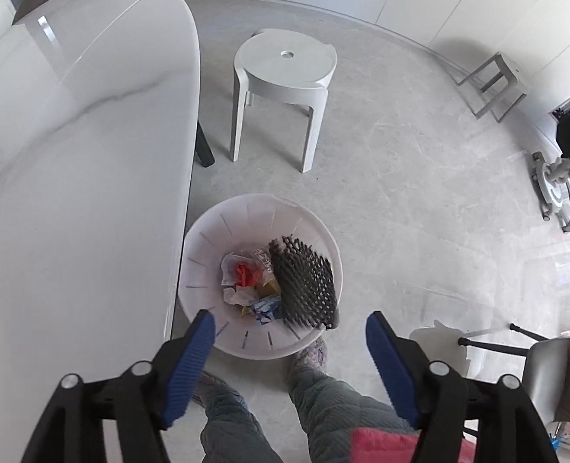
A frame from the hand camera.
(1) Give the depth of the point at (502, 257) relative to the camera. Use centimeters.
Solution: 105.5 cm from the camera.
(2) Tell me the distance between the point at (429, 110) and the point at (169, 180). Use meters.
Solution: roughly 1.490 m
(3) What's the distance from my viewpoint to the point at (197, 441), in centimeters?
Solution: About 71.2 cm from the camera.
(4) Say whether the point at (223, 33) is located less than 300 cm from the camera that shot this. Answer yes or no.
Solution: Yes
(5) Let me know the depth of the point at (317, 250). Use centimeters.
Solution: Depth: 45.2 cm.
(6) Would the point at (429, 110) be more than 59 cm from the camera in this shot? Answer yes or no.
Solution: Yes
